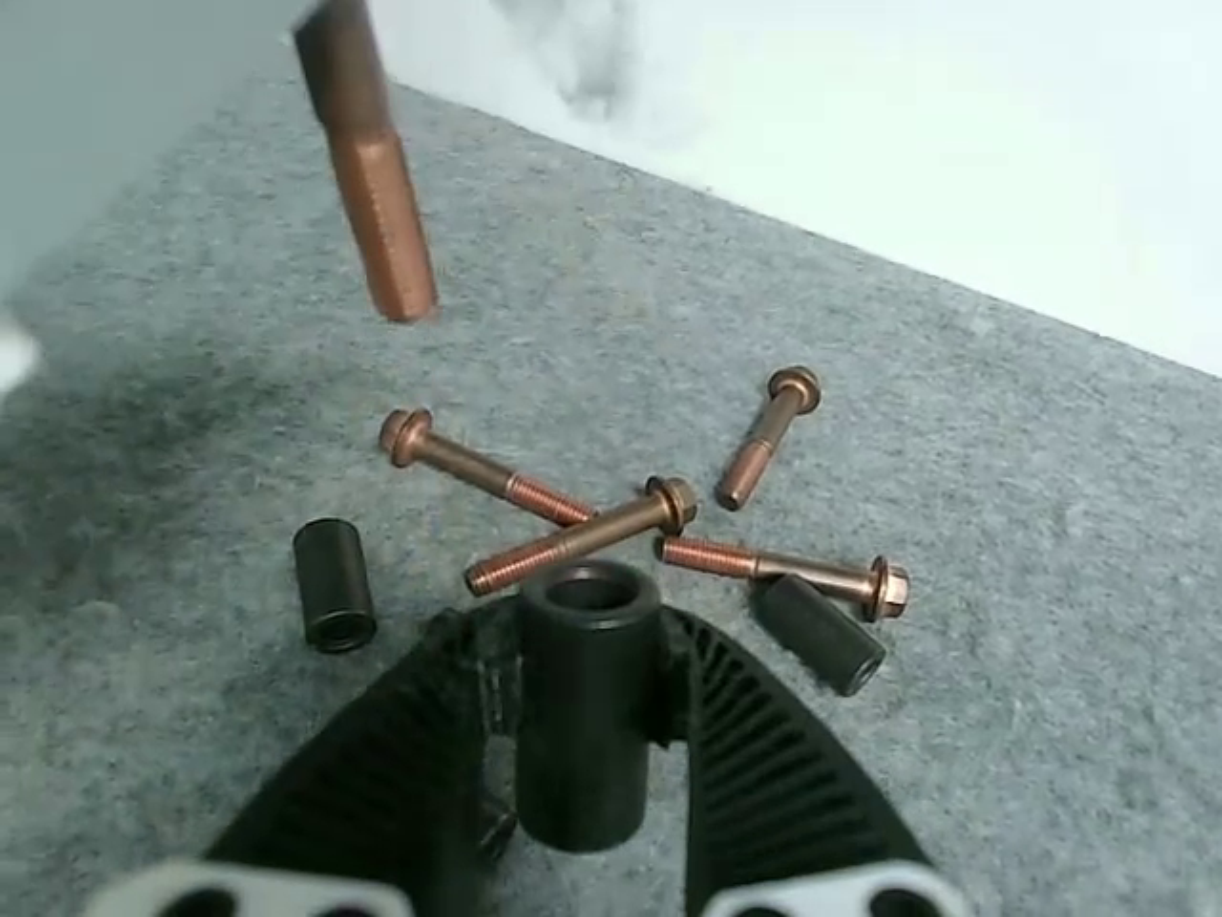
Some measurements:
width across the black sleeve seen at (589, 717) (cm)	2.1
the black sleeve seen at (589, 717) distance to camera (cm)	11.6
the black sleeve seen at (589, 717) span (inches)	1.6
